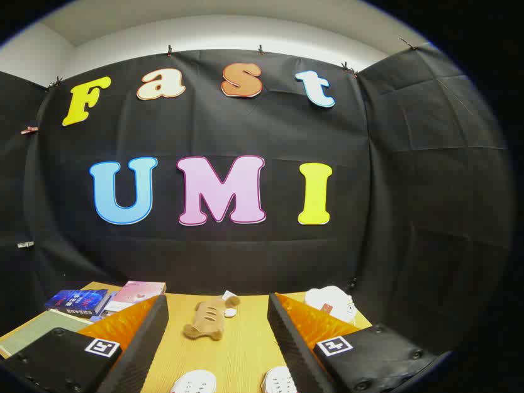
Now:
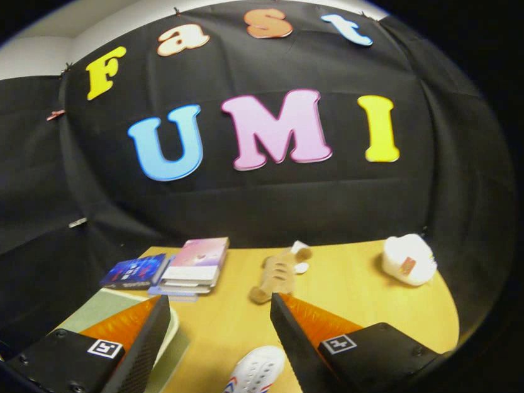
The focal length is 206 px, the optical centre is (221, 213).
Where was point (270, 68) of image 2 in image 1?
[228, 132]
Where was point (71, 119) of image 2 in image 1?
[41, 140]
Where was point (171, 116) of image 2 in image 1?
[131, 164]
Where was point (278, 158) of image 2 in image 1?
[218, 217]
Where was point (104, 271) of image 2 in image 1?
[46, 296]
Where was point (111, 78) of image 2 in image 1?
[88, 109]
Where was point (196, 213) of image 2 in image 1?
[137, 257]
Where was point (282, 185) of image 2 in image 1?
[218, 242]
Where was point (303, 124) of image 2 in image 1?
[244, 189]
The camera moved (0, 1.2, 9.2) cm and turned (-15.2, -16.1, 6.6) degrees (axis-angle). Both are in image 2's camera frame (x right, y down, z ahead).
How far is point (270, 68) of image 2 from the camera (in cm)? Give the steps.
In image 1: (228, 132)
Lens distortion: too large to triangulate
Depth ~ 57.4 cm
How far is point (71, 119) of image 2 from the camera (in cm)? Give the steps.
In image 1: (41, 140)
Lens distortion: too large to triangulate
Depth ~ 86.5 cm
